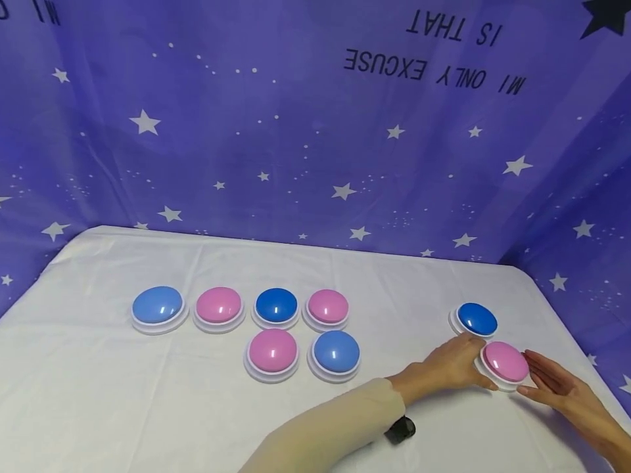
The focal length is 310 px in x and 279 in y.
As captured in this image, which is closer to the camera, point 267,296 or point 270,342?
point 270,342

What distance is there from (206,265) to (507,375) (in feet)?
1.86

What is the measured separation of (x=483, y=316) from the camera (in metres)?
0.59

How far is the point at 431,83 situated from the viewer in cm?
44.5

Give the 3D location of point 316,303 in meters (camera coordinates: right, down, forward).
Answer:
(0.002, 0.133, 0.547)

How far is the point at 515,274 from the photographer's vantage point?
2.439 feet

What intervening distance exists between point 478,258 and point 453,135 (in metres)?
0.38

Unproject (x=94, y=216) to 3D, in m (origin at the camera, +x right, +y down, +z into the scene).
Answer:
(-0.441, -0.045, 0.618)

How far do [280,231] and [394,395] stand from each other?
1.350ft

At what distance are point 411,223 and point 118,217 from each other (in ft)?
1.98

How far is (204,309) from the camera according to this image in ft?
1.67

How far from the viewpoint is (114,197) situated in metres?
0.59

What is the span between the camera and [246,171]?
1.795 ft

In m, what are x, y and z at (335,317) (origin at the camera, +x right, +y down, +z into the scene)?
(0.035, 0.157, 0.539)

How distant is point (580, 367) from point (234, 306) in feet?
2.10

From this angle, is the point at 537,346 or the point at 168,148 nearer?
the point at 168,148

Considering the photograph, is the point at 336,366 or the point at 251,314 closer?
the point at 336,366

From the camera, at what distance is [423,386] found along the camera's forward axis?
40.8 centimetres

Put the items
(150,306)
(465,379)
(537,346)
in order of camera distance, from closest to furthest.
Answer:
(465,379) → (150,306) → (537,346)

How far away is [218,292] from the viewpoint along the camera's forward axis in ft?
1.72

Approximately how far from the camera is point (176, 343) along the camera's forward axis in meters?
0.48

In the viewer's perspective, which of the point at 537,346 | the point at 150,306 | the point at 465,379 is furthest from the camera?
the point at 537,346

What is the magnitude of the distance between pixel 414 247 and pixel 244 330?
42.6 centimetres
